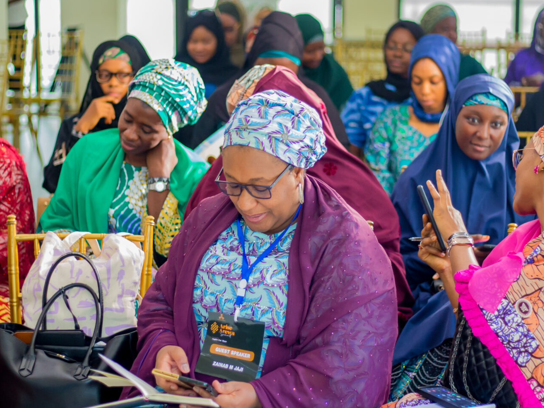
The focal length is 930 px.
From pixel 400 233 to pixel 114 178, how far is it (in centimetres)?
92

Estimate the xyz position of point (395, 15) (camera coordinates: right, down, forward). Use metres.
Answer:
(1.33, -2.03, 9.93)

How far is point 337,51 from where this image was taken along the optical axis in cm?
899

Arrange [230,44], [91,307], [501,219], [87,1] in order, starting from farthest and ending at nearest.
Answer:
[87,1], [230,44], [501,219], [91,307]

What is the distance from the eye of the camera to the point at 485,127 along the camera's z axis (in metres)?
3.01

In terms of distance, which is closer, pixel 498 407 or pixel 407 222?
pixel 498 407

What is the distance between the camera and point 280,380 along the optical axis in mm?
1960

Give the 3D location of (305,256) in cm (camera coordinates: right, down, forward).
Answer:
(7, 11, 204)

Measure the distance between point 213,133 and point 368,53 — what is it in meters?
4.47

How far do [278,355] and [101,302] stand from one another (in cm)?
47

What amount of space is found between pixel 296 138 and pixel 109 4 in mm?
8544

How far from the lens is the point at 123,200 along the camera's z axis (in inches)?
117

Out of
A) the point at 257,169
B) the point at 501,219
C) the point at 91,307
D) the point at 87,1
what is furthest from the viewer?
the point at 87,1

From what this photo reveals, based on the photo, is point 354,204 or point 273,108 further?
point 354,204

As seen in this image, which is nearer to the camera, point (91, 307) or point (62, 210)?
point (91, 307)

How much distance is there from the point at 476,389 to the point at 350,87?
398 centimetres

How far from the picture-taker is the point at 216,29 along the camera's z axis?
559 centimetres

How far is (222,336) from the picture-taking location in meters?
2.01

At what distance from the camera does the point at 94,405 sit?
208cm

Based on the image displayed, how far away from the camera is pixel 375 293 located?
6.60 ft

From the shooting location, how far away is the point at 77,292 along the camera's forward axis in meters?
2.50

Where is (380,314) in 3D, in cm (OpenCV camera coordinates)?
(23, 24, 201)

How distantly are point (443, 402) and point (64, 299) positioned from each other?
39.9 inches
